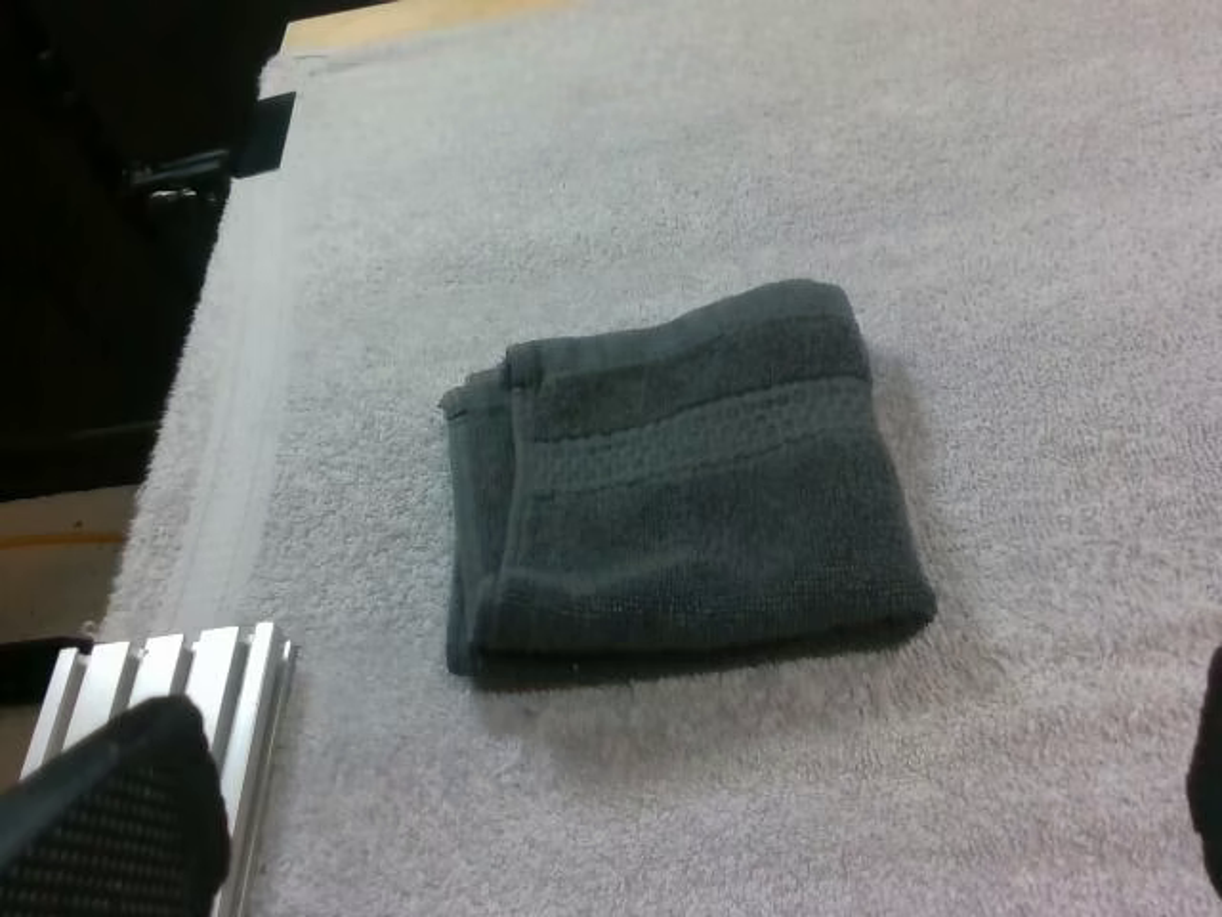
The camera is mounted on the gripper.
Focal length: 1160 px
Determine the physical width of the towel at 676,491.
0.129 m
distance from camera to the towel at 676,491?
0.343 m
